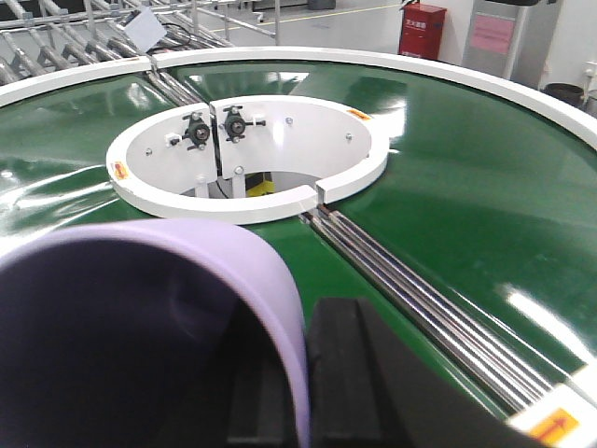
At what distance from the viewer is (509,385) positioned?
0.559 meters

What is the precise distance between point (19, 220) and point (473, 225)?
82.9cm

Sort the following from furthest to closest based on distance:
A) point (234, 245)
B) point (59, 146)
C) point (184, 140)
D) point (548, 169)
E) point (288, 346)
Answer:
point (184, 140) > point (59, 146) > point (548, 169) > point (234, 245) > point (288, 346)

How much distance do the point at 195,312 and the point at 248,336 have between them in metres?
0.081

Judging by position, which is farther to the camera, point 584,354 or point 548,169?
point 548,169

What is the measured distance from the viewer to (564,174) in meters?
0.995

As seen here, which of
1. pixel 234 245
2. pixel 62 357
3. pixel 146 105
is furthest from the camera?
pixel 146 105

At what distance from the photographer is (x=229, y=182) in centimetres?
139.6

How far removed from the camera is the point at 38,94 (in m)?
1.409

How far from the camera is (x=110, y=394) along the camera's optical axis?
15.0 centimetres

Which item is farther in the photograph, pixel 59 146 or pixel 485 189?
pixel 59 146

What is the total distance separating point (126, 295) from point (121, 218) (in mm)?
748

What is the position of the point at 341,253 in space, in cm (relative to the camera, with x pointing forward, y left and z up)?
(77.9, -7.4, -7.8)

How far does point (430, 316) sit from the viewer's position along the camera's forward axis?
652 mm

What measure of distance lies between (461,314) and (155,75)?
131.8cm

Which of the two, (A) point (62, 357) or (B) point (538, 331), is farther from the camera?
(B) point (538, 331)

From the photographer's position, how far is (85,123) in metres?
1.227

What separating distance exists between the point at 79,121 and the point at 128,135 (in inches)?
10.42

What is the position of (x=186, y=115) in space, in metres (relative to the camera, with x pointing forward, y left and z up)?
(1.202, 0.291, 0.240)

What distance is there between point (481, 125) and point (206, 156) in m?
0.745

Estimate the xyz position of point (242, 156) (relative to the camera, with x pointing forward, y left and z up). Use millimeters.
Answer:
(1348, 161, 150)

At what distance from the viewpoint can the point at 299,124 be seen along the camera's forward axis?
4.264ft

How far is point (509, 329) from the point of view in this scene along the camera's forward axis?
24.89 inches
